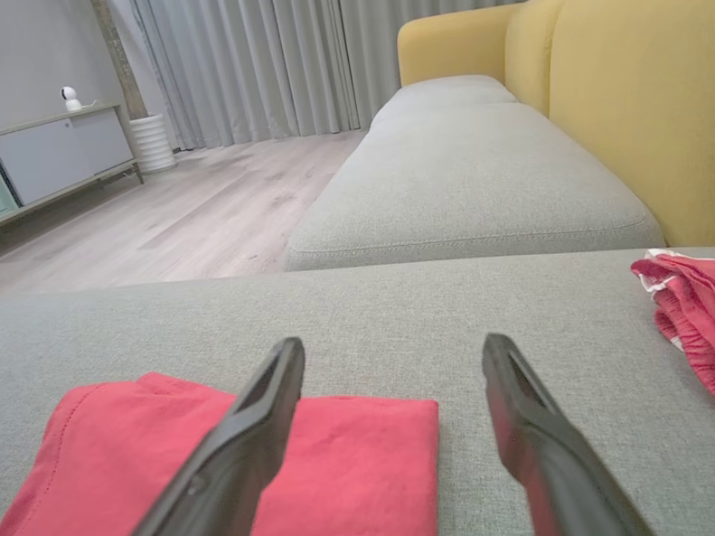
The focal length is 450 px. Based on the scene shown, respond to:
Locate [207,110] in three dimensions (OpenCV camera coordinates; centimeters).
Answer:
(-124.4, -130.4, 393.1)

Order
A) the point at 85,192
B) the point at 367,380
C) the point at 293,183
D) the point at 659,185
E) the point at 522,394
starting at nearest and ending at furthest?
the point at 522,394
the point at 367,380
the point at 659,185
the point at 293,183
the point at 85,192

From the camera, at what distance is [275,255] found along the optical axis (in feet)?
5.131

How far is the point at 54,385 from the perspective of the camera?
1.157 feet

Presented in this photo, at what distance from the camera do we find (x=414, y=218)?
650 millimetres

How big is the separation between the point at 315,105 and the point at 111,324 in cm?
356.0

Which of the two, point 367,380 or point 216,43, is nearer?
point 367,380

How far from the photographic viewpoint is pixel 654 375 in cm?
25.1

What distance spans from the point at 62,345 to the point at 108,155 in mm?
2759

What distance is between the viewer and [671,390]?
0.239 metres

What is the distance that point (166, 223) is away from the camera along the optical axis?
2125 millimetres

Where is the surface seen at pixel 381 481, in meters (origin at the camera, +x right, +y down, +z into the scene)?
(0.011, 0.096, 0.192)

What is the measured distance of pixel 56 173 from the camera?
241.0 cm

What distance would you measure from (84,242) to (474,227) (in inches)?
78.86

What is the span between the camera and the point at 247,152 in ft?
11.572

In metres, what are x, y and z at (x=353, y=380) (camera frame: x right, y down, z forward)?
(-0.002, 0.075, 0.289)

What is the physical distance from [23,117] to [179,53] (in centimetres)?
151.4

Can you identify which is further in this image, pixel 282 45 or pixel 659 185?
pixel 282 45

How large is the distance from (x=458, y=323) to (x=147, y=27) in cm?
426.9

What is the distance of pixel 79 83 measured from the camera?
9.894 feet

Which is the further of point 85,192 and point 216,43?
point 216,43

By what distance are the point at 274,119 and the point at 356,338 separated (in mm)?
3810

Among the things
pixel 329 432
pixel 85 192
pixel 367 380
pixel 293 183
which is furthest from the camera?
pixel 85 192
